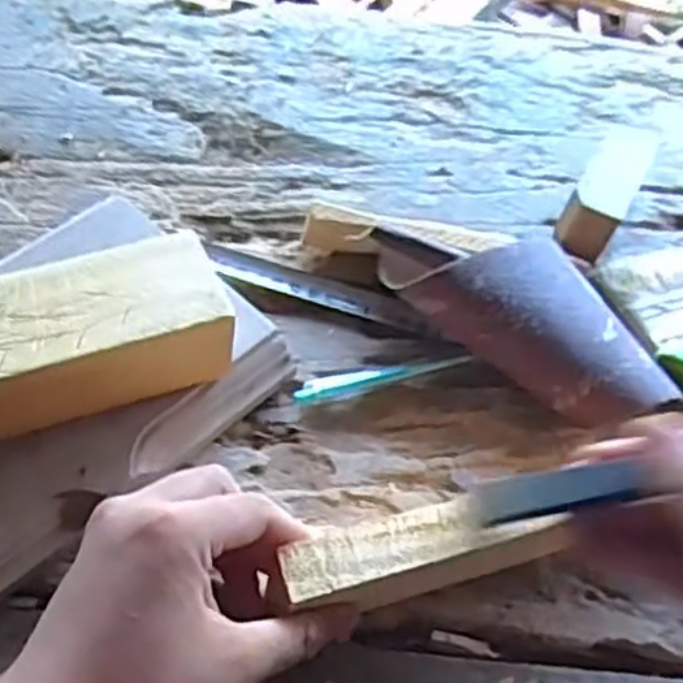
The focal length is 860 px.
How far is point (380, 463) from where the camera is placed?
0.405 metres

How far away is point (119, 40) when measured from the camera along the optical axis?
0.565 metres

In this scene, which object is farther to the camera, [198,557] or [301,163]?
[301,163]

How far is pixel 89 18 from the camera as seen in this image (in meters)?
0.571

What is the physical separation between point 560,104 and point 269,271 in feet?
0.773

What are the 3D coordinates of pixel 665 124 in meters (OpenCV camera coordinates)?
(0.195, -0.129, 0.592)

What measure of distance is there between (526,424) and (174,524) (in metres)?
0.206

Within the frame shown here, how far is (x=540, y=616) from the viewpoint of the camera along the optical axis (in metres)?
0.369

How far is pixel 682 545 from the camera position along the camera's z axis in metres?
0.307

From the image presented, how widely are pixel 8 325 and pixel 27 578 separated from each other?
104mm

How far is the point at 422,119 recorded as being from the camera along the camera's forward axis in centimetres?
56.4

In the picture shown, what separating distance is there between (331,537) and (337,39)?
376mm

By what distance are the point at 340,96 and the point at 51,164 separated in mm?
183

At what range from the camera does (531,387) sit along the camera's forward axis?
0.430 metres

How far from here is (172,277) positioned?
0.367m

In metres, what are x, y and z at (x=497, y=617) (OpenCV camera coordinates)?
(0.066, 0.118, 0.365)

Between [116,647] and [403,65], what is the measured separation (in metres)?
0.437

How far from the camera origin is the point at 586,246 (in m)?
0.502

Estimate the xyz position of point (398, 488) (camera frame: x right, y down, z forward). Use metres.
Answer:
(0.025, 0.068, 0.396)
